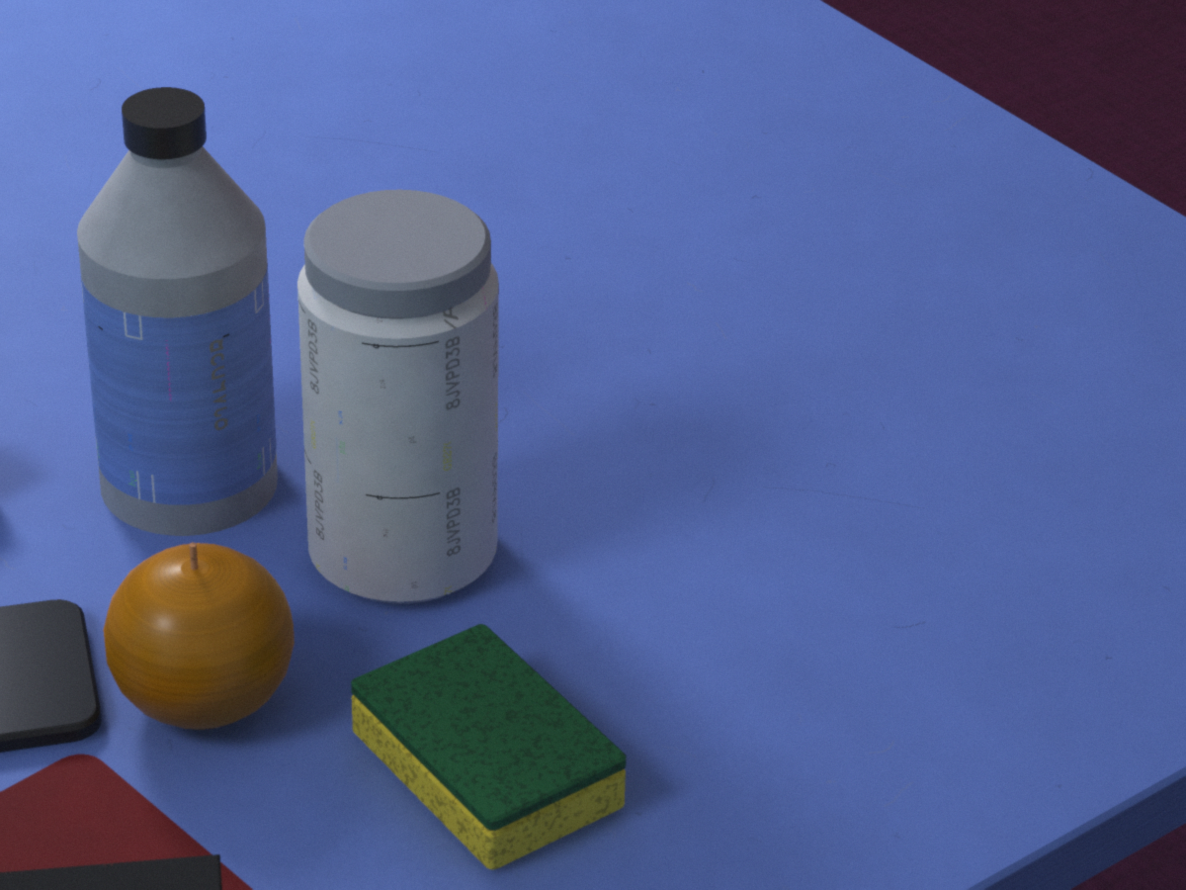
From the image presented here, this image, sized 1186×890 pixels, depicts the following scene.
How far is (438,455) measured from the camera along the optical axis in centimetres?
108.1

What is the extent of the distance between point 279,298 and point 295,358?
4.7 cm

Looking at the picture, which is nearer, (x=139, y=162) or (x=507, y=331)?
(x=139, y=162)

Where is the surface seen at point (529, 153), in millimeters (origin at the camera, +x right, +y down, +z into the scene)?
(-30, -136, 1396)

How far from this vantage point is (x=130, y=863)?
2.953ft

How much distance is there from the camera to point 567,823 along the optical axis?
3.345ft

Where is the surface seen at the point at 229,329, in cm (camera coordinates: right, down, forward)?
(-13.5, -4.3, 110.9)

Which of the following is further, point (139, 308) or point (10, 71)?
point (10, 71)

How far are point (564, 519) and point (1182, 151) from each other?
1773mm

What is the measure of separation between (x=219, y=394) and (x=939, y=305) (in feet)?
1.125

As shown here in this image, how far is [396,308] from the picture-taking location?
41.05 inches

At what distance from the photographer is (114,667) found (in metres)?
1.042

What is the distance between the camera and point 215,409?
1.125m

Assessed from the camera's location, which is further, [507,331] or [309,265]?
[507,331]

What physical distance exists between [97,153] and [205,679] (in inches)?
16.87

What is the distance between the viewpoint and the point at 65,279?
51.17 inches

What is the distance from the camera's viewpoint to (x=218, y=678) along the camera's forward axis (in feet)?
3.378
